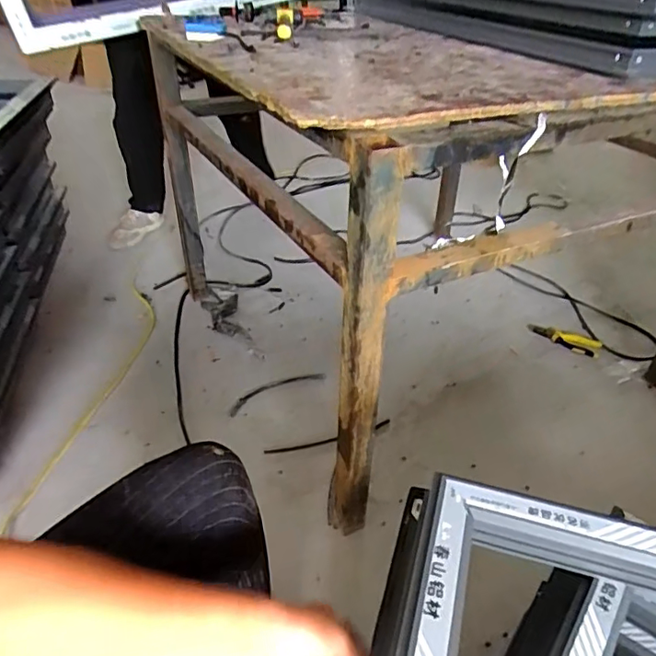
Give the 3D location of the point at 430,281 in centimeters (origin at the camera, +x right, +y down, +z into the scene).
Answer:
(14.4, -6.3, 75.5)

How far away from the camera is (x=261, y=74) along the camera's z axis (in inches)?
32.27

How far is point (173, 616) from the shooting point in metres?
0.391

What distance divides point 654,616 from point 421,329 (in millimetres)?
1054

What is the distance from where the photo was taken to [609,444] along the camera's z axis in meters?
1.213

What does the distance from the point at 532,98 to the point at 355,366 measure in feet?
1.399

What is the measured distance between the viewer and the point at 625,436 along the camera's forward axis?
122.3 cm

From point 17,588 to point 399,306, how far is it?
141.7 centimetres

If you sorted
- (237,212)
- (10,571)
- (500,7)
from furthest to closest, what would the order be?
(237,212)
(500,7)
(10,571)

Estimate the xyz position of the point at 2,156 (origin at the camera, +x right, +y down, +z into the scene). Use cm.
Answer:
(-72.0, -37.4, 124.4)

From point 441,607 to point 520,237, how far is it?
551mm

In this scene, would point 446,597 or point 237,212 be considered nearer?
point 446,597

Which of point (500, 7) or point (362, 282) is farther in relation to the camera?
point (500, 7)

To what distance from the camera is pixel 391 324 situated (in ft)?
5.223

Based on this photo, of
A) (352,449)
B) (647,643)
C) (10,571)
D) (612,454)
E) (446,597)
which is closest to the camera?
(10,571)

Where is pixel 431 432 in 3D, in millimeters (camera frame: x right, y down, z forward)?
(250, 253, 1266)

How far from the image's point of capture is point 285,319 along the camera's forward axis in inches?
63.04

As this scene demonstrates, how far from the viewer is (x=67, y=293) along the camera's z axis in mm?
1593

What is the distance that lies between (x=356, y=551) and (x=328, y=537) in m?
0.063

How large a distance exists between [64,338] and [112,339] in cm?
12.3

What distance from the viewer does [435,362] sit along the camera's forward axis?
1493 mm

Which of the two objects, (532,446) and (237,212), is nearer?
(532,446)

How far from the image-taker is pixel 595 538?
0.510 meters
